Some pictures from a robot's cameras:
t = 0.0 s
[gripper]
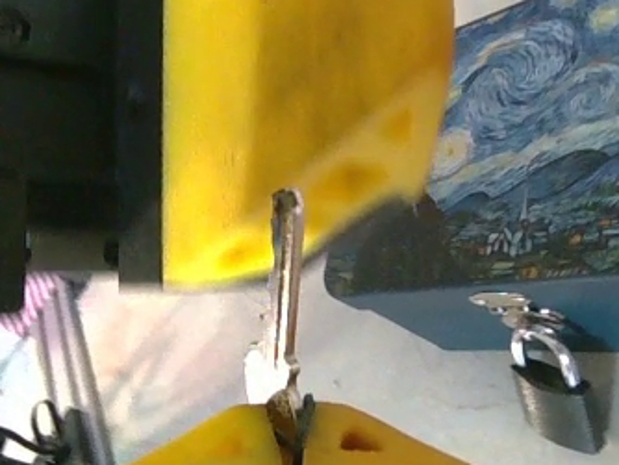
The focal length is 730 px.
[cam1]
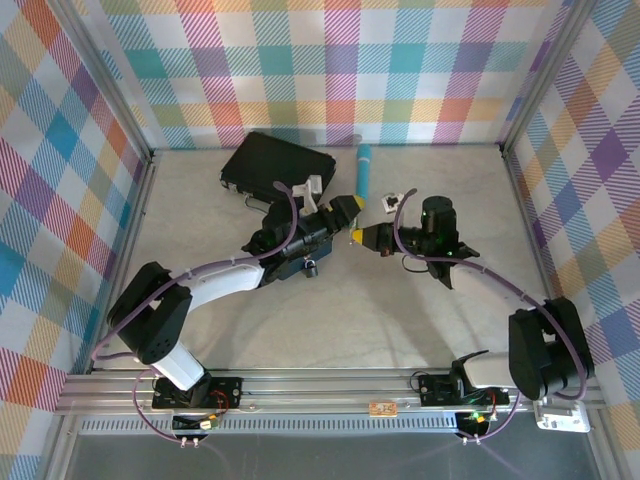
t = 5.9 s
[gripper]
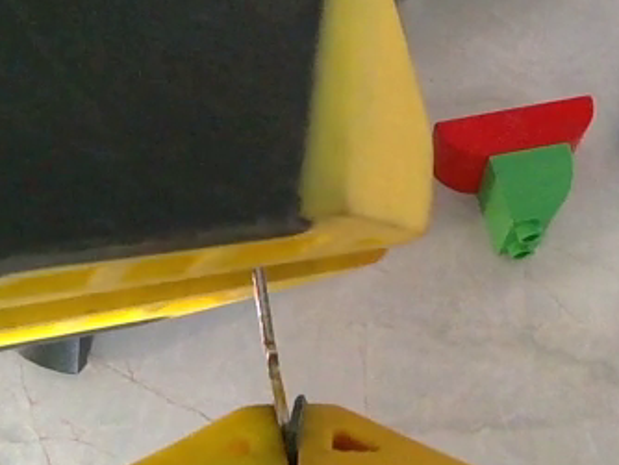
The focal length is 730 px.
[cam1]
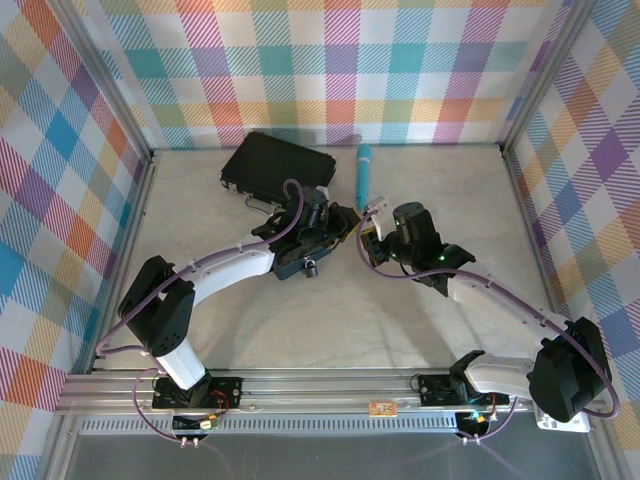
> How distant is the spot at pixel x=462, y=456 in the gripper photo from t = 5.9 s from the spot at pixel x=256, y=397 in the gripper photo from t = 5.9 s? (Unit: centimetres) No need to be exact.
8 centimetres
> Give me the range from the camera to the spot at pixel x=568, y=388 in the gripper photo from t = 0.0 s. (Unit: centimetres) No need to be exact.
27 centimetres
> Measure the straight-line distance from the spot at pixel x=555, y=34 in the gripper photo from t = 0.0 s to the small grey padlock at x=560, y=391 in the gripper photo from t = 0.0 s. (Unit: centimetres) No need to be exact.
13 centimetres
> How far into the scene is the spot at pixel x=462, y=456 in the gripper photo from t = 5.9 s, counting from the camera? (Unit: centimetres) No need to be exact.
27 centimetres
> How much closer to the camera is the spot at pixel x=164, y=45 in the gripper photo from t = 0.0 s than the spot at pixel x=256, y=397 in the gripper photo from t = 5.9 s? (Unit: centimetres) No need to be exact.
16 centimetres
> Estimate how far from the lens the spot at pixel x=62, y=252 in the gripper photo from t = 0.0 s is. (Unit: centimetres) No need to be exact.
14 centimetres
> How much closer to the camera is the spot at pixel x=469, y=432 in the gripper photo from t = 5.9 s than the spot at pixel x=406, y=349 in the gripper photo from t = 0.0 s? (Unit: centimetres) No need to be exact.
10 centimetres
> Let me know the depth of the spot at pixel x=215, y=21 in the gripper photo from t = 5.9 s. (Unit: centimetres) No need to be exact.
6 centimetres
